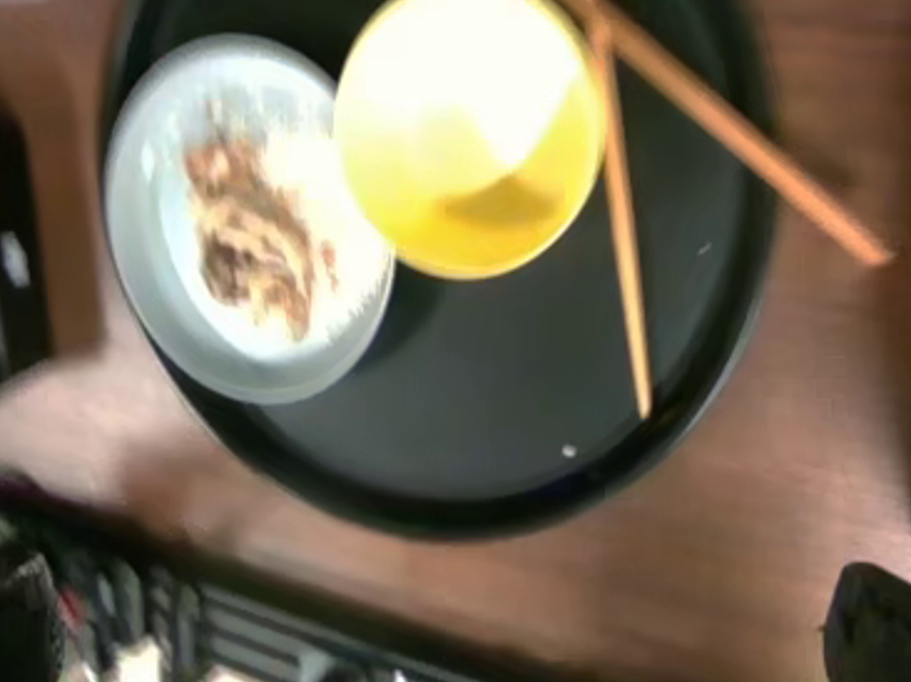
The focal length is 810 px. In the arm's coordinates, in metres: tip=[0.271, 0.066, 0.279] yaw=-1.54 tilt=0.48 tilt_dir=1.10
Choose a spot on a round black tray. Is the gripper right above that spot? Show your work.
Round black tray: pixel (476, 434)
Going straight down, the gripper lands at: (716, 267)
Error right in the image ~ -0.113 m
Error up in the image ~ -0.097 m
Image right, in the arm's axes = (cos(yaw), sin(yaw)) = (cos(-1.54), sin(-1.54)) = (0.031, -1.000)
Image up, in the arm's axes = (-sin(yaw), cos(yaw)) = (1.000, 0.031)
Move = error right * image right + error up * image up = -0.113 * (0.031, -1.000) + (-0.097) * (1.000, 0.031) = (-0.101, 0.110) m
Goal = tip + move = (0.271, 0.066) + (-0.101, 0.110) = (0.170, 0.176) m
Distance to move = sqrt((-0.101)**2 + 0.110**2) = 0.149 m
Lined up (within 0.02 m)? 0.149 >= 0.02, so no
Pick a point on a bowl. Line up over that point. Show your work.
Bowl: pixel (232, 83)
Going straight down, the gripper lands at: (716, 267)
Error right in the image ~ -0.247 m
Error up in the image ~ 0.082 m
Image right, in the arm's axes = (cos(yaw), sin(yaw)) = (cos(-1.54), sin(-1.54)) = (0.031, -1.000)
Image up, in the arm's axes = (-sin(yaw), cos(yaw)) = (1.000, 0.031)
Move = error right * image right + error up * image up = -0.247 * (0.031, -1.000) + 0.082 * (1.000, 0.031) = (0.074, 0.250) m
Goal = tip + move = (0.271, 0.066) + (0.074, 0.250) = (0.345, 0.316) m
Distance to move = sqrt(0.074**2 + 0.250**2) = 0.261 m
Lined up before moving (within 0.02 m)? 0.261 >= 0.02, so no
